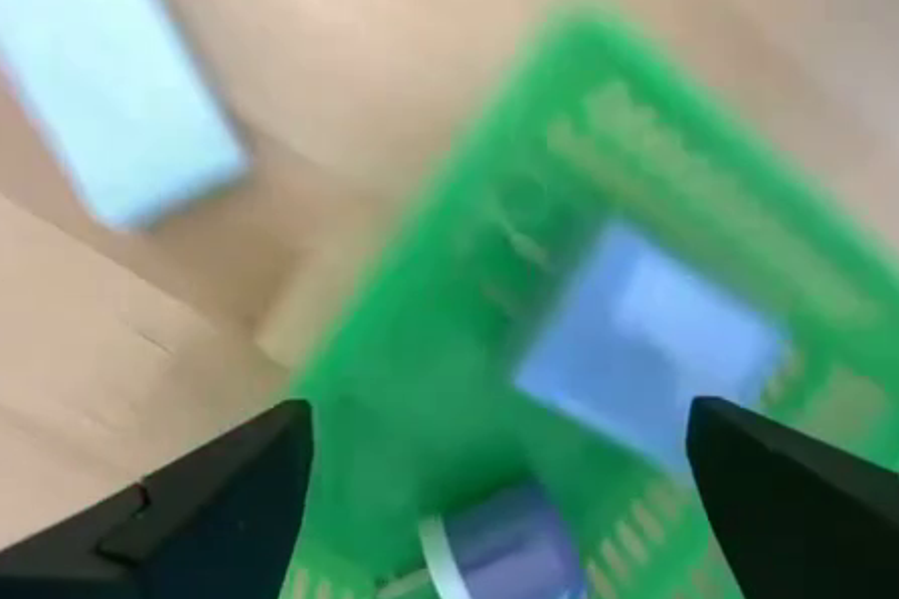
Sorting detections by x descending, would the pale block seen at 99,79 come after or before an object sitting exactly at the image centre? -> after
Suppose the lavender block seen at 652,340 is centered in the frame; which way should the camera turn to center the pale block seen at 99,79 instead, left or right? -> left
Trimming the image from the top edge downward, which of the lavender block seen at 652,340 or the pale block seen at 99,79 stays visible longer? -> the lavender block
